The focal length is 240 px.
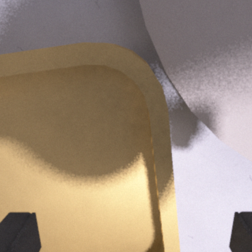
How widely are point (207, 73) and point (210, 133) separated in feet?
0.13

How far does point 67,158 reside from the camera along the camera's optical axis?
0.15 m

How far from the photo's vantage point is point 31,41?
0.428 ft

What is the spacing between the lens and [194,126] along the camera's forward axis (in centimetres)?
14.1

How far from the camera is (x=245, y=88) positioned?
0.12m

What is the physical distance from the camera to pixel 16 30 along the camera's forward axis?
0.13 meters

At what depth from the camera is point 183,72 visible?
11.8 cm

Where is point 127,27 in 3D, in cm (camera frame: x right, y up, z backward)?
(0.1, 5.0, -12.6)

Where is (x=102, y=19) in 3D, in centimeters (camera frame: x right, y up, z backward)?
(-1.2, 5.3, -12.6)

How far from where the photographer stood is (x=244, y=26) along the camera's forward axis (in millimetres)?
117

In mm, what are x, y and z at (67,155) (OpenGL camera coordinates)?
(-35, -18, -146)

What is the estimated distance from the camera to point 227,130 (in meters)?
0.12

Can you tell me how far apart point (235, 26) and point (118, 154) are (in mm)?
90

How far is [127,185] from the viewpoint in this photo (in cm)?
15.1
